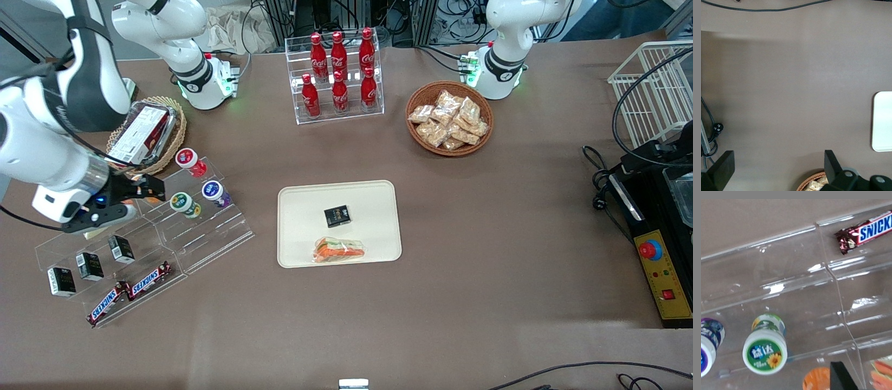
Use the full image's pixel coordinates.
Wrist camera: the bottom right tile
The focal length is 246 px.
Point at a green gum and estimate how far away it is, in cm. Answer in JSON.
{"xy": [765, 349], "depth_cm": 30.0}
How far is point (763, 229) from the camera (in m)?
0.439
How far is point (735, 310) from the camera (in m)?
0.459
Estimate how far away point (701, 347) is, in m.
0.301
